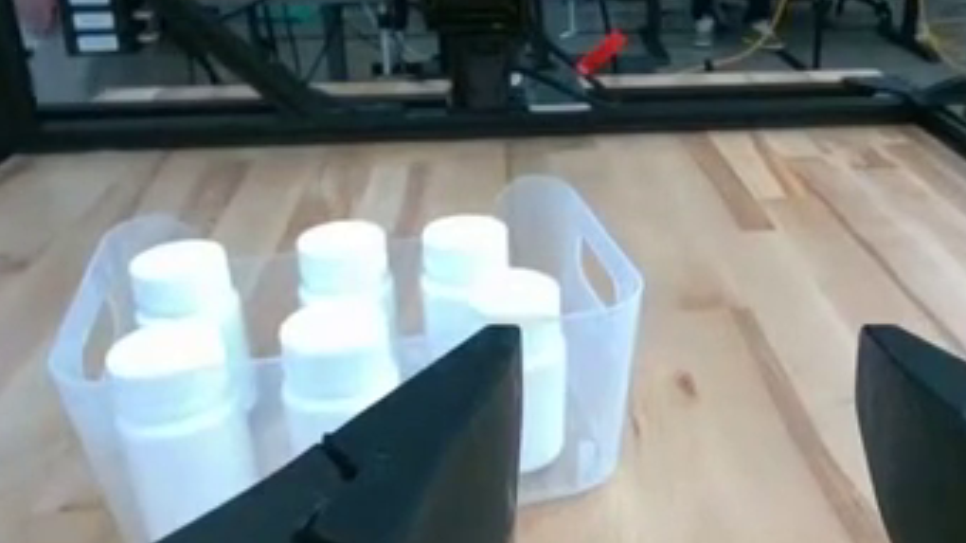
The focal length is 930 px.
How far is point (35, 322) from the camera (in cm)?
47.0
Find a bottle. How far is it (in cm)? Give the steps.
Position in the image: (183, 425)
Opposite edges: (121, 441), (237, 406)
Span in the image = sqrt((237 - 121)**2 + (441 - 406)**2) = 121 px
Real span ~ 3.6 cm
Distance = focal length * real span / span in the image = 930 * 3.6 / 121 = 27.7 cm
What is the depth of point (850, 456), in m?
0.379
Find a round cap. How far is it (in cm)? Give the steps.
Position in the image: (177, 268)
Opposite edges: (173, 242), (188, 314)
Span in the image = sqrt((188 - 173)**2 + (314 - 242)**2) = 74 px
Real span ~ 2.4 cm
Distance = focal length * real span / span in the image = 930 * 2.4 / 74 = 30.2 cm
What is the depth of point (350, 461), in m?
0.071
